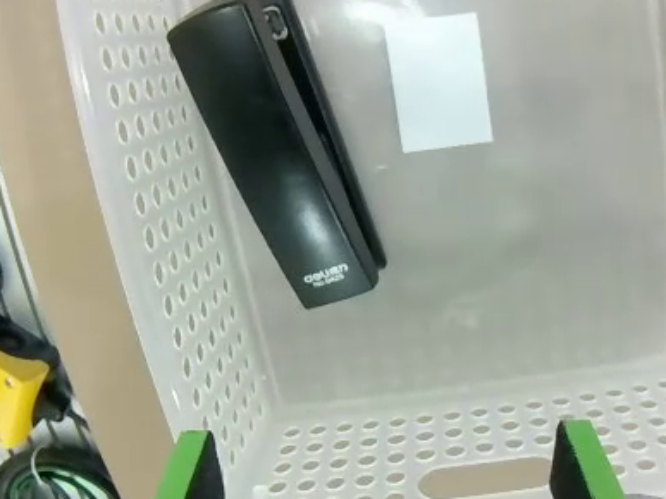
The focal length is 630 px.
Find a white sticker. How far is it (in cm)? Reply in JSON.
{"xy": [436, 54], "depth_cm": 22.8}
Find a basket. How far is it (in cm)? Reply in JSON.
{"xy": [596, 264], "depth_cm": 25.0}
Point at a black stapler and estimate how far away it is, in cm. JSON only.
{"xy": [241, 45], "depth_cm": 17.7}
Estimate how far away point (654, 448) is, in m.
0.218
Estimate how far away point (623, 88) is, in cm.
22.7
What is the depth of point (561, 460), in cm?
12.8
